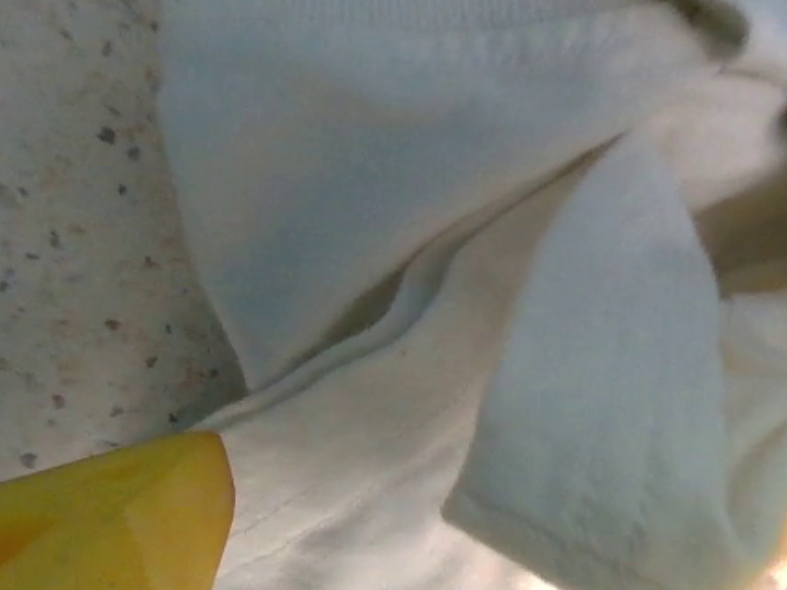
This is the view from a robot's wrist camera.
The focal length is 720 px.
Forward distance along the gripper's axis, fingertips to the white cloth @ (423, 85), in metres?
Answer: 0.027 metres
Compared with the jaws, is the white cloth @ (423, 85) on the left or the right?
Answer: left
